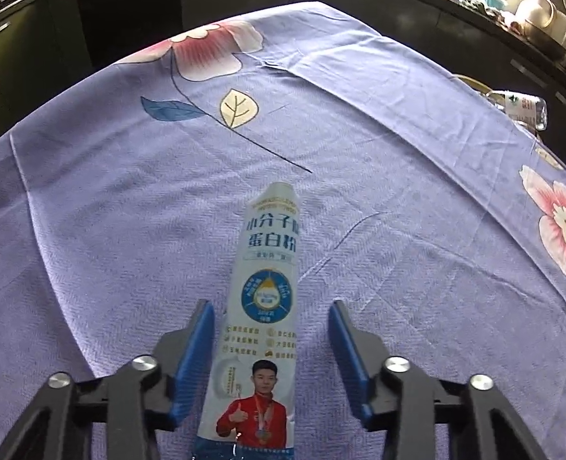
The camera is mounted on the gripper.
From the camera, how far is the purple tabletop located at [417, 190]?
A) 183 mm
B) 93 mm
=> A
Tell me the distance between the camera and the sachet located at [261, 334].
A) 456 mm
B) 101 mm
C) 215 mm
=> B
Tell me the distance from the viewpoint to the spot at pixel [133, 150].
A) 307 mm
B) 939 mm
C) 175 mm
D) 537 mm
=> C
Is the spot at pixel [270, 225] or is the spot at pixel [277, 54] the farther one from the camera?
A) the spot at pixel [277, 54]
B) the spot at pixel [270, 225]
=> A
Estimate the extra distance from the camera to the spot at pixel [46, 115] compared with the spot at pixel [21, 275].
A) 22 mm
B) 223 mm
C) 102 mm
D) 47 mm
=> D
